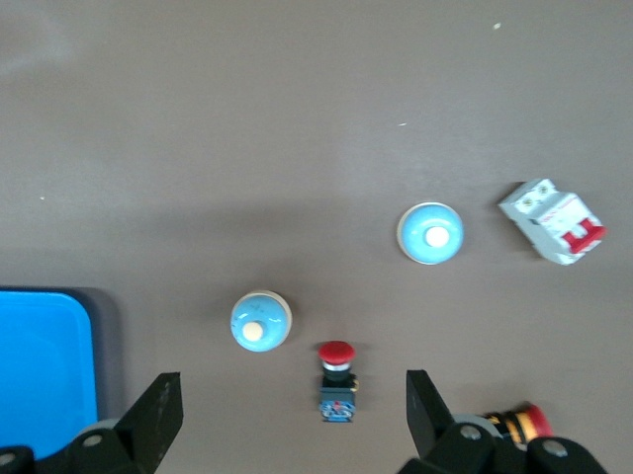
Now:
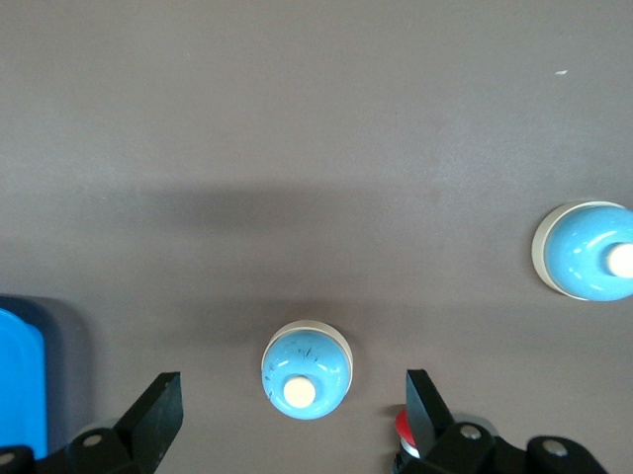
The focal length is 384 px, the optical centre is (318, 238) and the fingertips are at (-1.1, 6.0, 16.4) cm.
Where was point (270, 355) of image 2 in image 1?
[235, 311]
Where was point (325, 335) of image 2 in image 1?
[270, 297]
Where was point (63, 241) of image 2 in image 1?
[98, 249]
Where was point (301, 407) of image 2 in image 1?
[253, 340]
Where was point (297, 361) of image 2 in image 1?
[251, 313]
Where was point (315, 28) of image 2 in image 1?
[251, 102]
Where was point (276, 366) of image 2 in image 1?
[238, 317]
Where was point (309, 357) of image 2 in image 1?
[258, 310]
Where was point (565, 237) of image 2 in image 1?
[409, 225]
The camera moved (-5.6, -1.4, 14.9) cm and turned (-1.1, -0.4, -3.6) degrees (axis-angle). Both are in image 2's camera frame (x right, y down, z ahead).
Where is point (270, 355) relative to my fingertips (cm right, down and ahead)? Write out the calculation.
Match in image 1: (235, 311)
Lens distortion: small
Corrected for the turn = (235, 311) rotated by (1.1, 0.4, 3.6) degrees = (234, 298)
Shift in y = 298 - 355 = -57 px
Pixels from centre = 298 - 238 = 60 px
Depth = (focal length * move down - pixels from centre * move ahead) / shift = (384 * (-1.4) - 60 * 14.9) / (-57) = (-537.6 - 894) / (-57) = -1431.6 / (-57) = 25.1 cm
Right of the camera = (x - centre x) * depth / focal length = (270 - 318) * 25.1 / 384 = -3.1 cm
Down from the camera = (y - centre y) * depth / focal length = (355 - 238) * 25.1 / 384 = 7.6 cm
Offset = (right, down, depth) - fingertips = (-3.1, 7.6, 25.1) - (-1.1, 6.0, 16.4) = (-2.0, 1.6, 8.7) cm
Between the fingers? no
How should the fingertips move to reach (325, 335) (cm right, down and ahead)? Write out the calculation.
Match in image 1: (270, 297)
Lens distortion: small
Corrected for the turn = (270, 297) rotated by (1.1, 0.4, 3.6) degrees = (269, 286)
Shift in x = 269 - 325 = -56 px
Pixels from centre = 269 - 318 = -49 px
Depth = (focal length * move right - pixels from centre * move ahead) / shift = (384 * (-5.6) - (-49) * 14.9) / (-56) = (-2150.4 - (-730.1)) / (-56) = -1420.3 / (-56) = 25.4 cm
Right of the camera = (x - centre x) * depth / focal length = (325 - 318) * 25.4 / 384 = 0.5 cm
Down from the camera = (y - centre y) * depth / focal length = (335 - 238) * 25.4 / 384 = 6.4 cm
Offset = (right, down, depth) - fingertips = (0.5, 6.4, 25.4) - (-1.1, 6.0, 16.4) = (1.6, 0.4, 9.0) cm
Between the fingers? no
